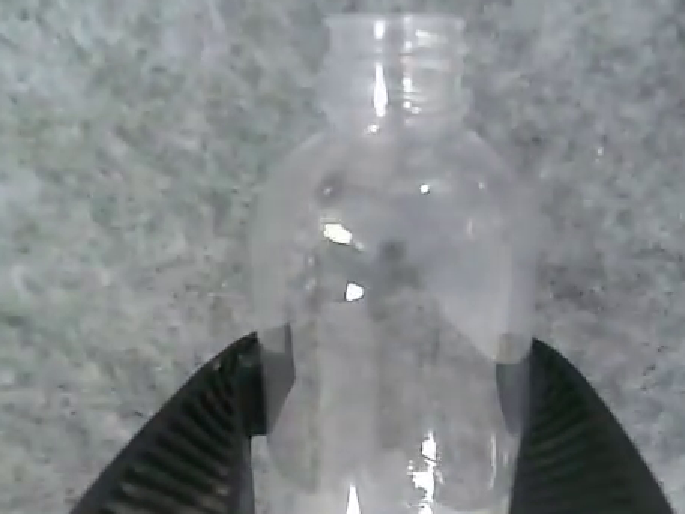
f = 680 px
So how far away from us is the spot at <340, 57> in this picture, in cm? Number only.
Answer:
10.9
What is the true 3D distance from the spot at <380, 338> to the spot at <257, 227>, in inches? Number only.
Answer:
1.2
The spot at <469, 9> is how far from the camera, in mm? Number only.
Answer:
108
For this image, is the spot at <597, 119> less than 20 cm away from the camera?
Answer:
Yes.
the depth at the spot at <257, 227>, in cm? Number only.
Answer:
12.1
